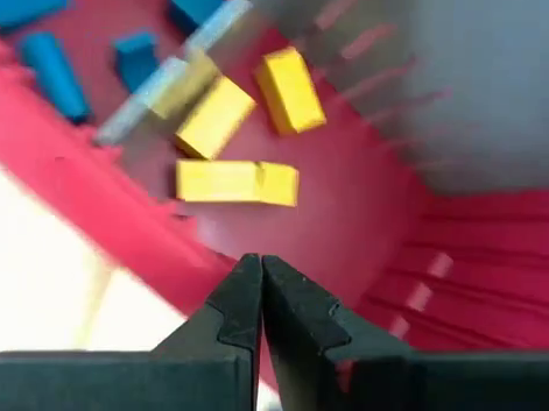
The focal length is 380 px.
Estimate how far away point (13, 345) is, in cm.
27.4
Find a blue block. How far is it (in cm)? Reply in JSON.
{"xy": [42, 51], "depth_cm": 23.3}
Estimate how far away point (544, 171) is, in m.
0.26
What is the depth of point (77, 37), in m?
0.26
